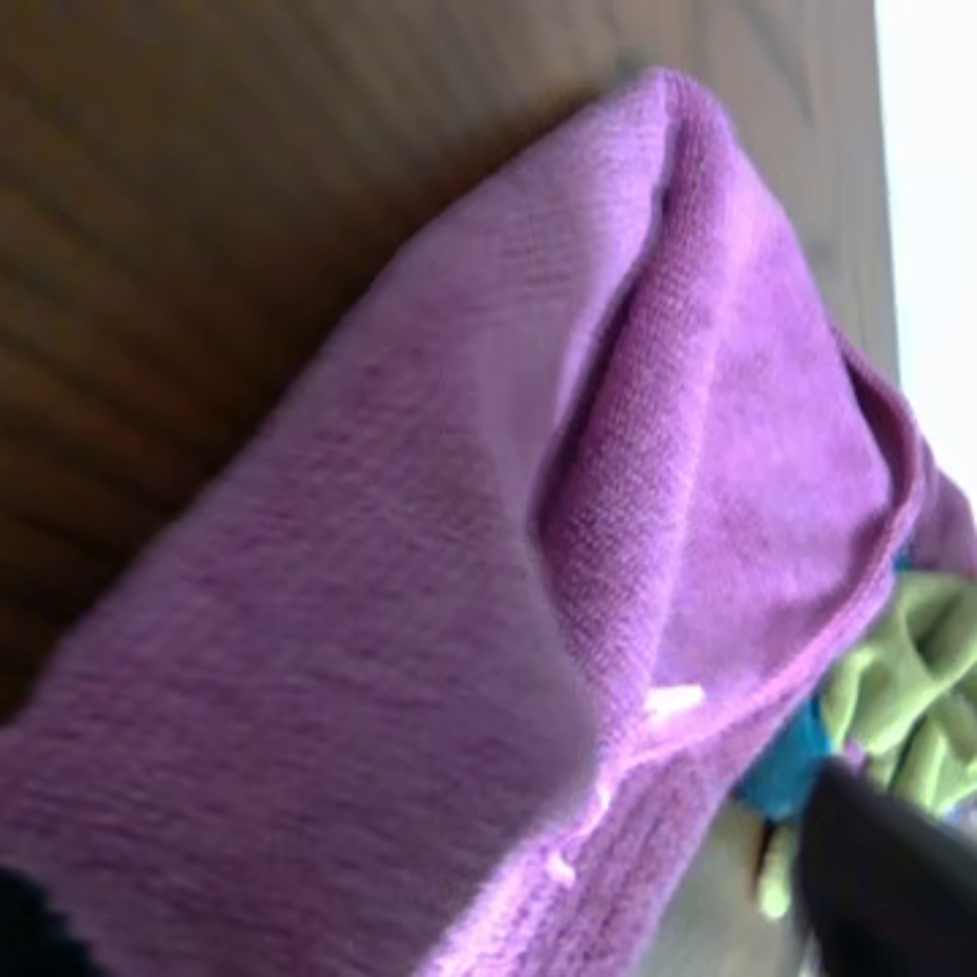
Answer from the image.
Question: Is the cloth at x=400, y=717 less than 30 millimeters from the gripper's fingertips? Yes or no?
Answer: Yes.

